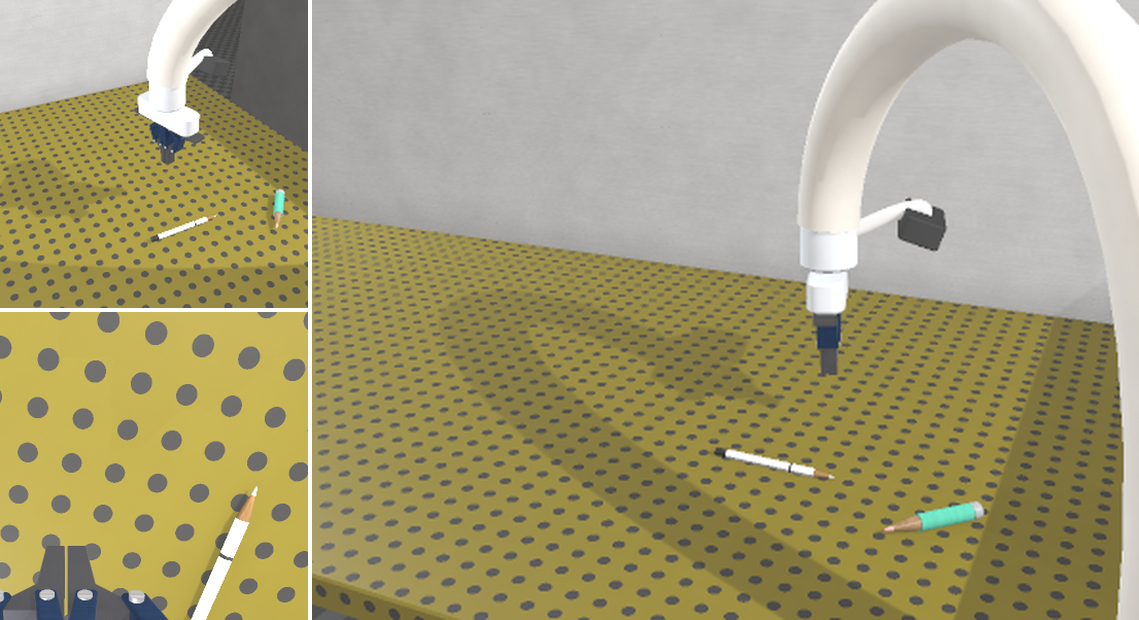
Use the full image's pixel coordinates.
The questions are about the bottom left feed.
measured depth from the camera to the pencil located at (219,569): 22.5 cm
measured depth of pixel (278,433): 22.1 cm
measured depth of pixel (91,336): 18.7 cm
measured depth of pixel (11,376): 18.2 cm
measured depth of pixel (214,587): 22.7 cm
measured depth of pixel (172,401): 20.4 cm
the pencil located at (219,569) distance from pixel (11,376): 15.1 cm
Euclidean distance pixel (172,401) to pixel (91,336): 5.1 cm
